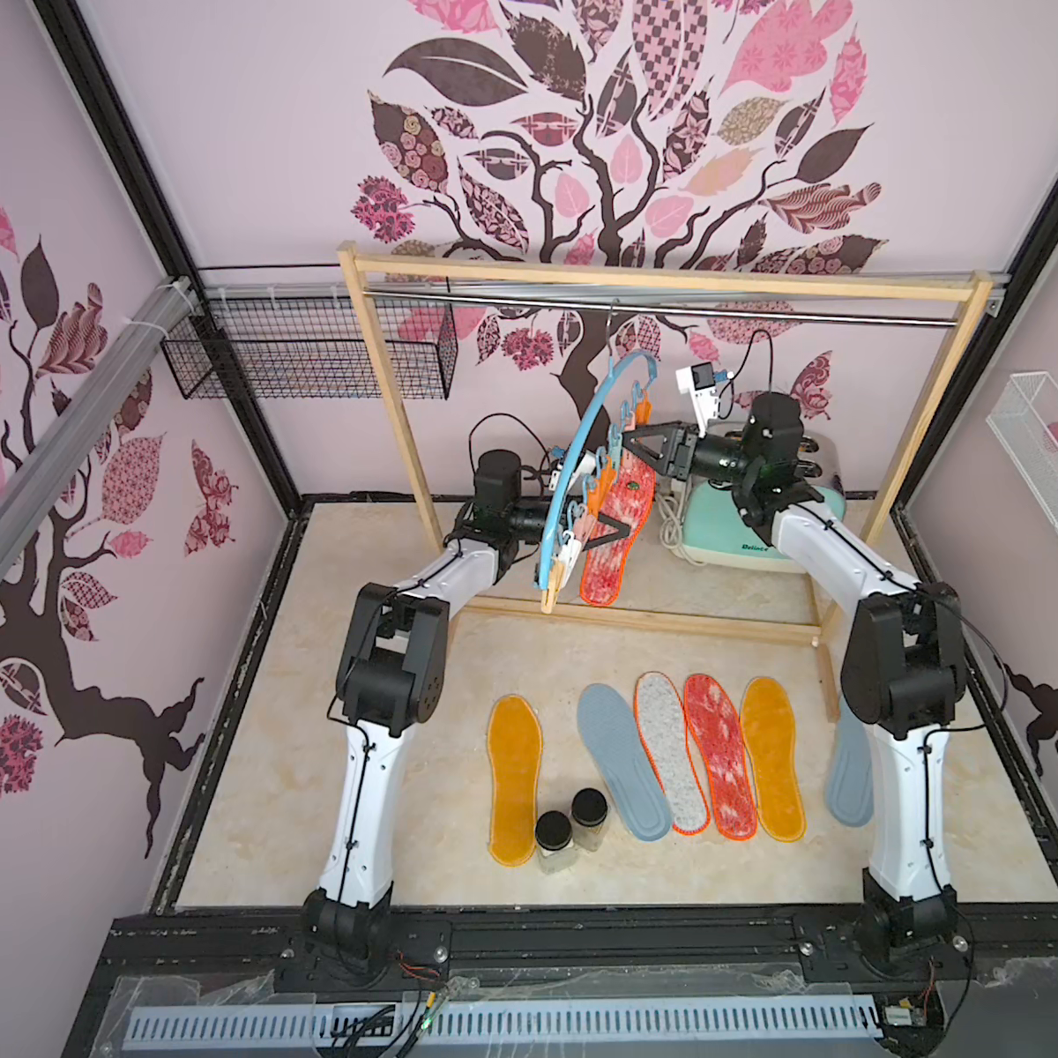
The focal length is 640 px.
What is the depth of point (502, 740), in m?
0.927
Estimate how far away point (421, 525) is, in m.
0.899
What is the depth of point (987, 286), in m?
0.570
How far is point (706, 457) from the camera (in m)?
0.814
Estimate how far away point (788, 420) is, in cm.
73.9
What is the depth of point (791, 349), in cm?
104.1
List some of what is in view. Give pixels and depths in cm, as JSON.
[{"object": "orange rimmed grey insole", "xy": [658, 704], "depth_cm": 95.6}, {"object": "grey blue insole", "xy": [605, 713], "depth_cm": 95.4}]
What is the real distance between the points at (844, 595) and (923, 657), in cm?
9.0
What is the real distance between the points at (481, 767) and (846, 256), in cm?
90.5
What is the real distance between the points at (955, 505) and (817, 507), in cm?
65.4
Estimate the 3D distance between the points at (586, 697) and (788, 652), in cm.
33.3
